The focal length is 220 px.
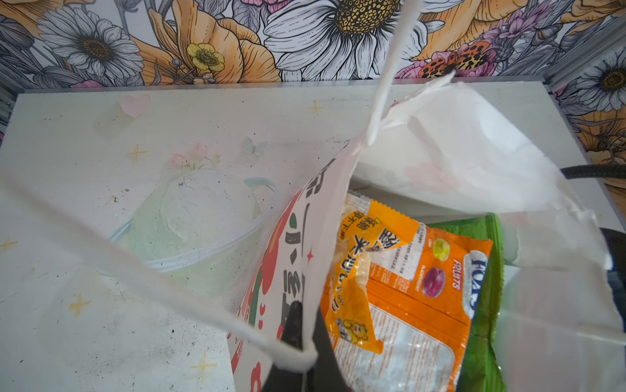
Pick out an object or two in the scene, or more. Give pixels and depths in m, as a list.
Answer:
- green packet (487, 305): 0.160 m
- orange packet (366, 258): 0.146 m

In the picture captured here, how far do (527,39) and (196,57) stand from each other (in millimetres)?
681

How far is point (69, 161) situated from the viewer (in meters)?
0.356

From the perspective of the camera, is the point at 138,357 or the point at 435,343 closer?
the point at 435,343

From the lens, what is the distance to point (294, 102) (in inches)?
17.37

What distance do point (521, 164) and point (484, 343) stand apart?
120mm

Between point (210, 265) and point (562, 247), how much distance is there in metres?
0.364

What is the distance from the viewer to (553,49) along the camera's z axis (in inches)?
19.98

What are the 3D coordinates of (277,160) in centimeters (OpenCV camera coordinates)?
(-5.0, -4.8, 39.7)

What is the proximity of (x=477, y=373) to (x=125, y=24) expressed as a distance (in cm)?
55.8

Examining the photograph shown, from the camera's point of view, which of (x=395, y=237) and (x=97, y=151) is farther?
(x=97, y=151)

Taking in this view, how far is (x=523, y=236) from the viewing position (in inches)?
5.94

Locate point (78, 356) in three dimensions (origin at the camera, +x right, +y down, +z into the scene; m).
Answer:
(-0.289, 0.199, 0.280)

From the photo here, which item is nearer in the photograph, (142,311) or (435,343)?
(435,343)

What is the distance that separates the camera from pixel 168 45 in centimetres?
37.2

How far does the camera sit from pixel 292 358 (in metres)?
0.064

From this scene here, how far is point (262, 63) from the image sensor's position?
0.429 metres

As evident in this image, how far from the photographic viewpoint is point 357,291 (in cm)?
13.9
